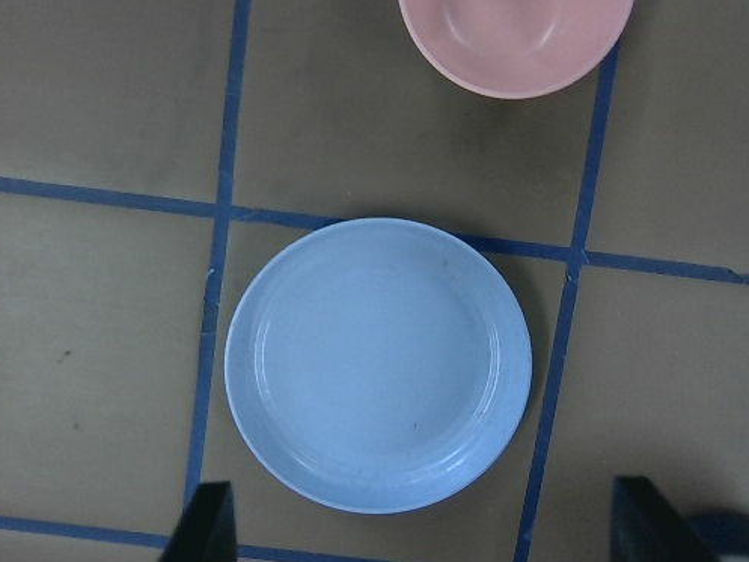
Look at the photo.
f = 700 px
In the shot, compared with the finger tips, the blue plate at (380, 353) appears higher.
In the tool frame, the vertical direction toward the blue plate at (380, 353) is down.
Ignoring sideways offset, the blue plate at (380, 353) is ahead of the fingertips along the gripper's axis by 12 inches.
